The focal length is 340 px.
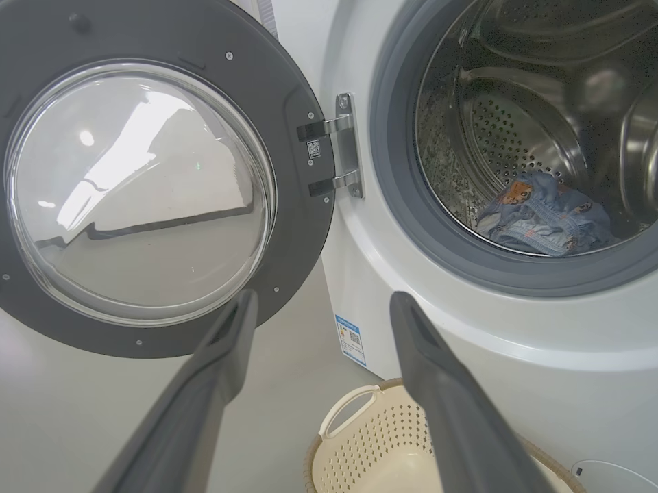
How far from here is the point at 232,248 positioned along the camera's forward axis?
0.437 metres

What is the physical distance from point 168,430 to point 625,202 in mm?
708

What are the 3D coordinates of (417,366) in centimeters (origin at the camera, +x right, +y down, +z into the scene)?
(2.2, 3.0, 8.3)

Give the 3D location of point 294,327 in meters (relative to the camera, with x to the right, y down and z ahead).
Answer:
(-0.093, 0.210, 0.851)

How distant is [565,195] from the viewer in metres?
0.451

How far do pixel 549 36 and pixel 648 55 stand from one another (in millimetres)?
138

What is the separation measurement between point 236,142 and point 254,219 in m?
0.097

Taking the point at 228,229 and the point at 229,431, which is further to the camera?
the point at 229,431

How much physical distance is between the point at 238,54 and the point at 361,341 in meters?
0.488

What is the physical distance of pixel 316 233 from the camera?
1.573 feet

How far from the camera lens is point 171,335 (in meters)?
0.453

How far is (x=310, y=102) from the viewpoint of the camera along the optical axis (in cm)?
42.1

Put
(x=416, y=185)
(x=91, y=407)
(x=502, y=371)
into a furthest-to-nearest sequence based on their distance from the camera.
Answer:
(x=91, y=407), (x=416, y=185), (x=502, y=371)

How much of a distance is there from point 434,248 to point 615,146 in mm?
356

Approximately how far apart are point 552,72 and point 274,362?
2.470 ft

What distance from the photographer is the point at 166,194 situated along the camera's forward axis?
0.365 m

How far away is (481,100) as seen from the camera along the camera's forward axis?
0.677 metres

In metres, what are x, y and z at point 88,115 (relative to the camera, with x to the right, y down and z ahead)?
(-0.238, -0.129, 0.325)

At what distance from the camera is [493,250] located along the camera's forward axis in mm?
435

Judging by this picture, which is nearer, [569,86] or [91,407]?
[569,86]

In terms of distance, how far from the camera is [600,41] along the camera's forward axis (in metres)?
0.510

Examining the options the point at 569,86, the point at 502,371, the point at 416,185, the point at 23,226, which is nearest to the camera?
the point at 23,226
